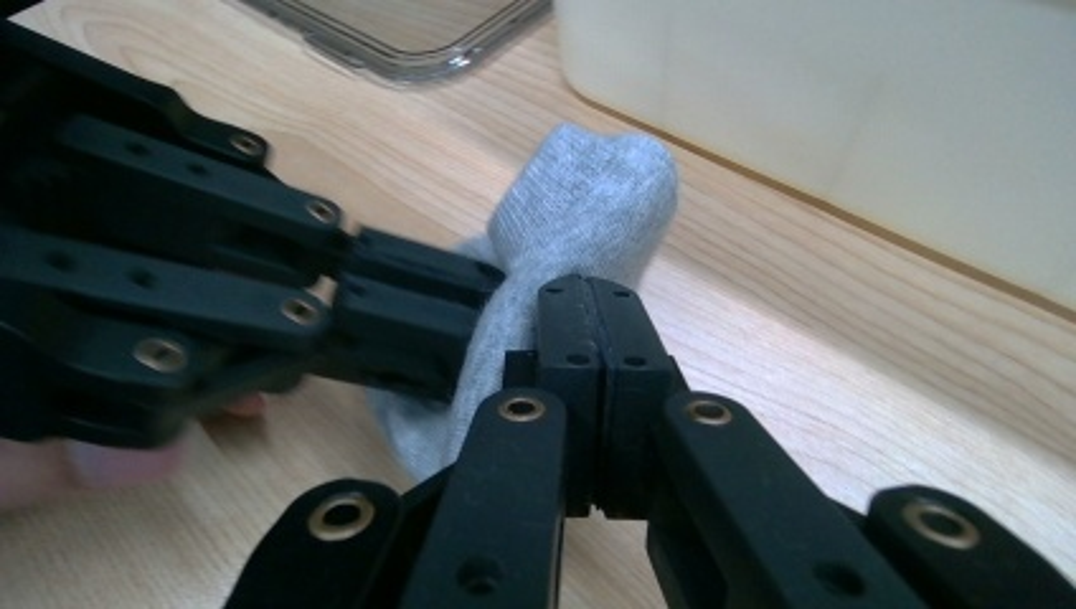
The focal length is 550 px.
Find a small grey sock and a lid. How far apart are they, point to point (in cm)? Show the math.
Small grey sock: pixel (579, 219), depth ≈ 9.4 cm
Lid: pixel (417, 41), depth ≈ 23.8 cm
Offset in the image plane ≈ 11.5 cm
Depth offset = 23.8 − 9.4 = 14.4 cm
Total distance = √(offset in the image plane² + depth offset²) = √(11.5² + 14.4²) = 18.4 cm
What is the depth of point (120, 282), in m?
0.087
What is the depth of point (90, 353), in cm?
8.1
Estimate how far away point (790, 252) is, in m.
0.161
